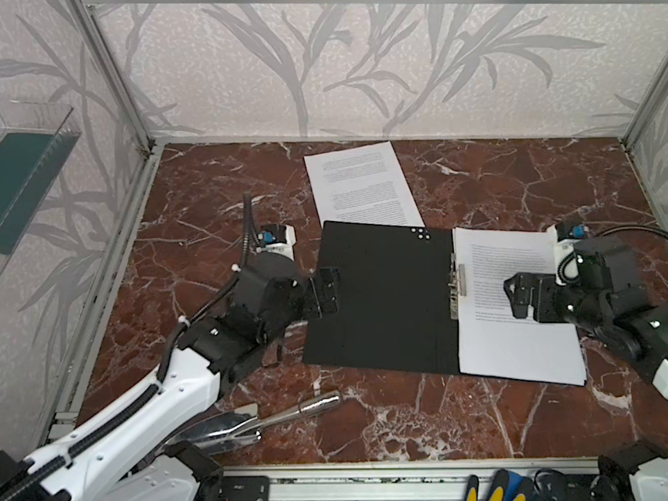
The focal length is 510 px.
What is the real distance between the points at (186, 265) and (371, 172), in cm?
44.8
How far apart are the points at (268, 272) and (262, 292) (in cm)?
2.6
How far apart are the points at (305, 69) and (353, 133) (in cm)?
21.4
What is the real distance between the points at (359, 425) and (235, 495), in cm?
21.0
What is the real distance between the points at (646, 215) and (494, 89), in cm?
43.1
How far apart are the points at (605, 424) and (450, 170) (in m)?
0.586
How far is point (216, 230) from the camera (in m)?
1.075
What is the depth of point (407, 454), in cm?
80.1
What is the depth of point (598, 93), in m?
1.188
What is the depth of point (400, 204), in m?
1.118
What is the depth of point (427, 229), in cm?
107.3
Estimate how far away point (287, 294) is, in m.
0.650
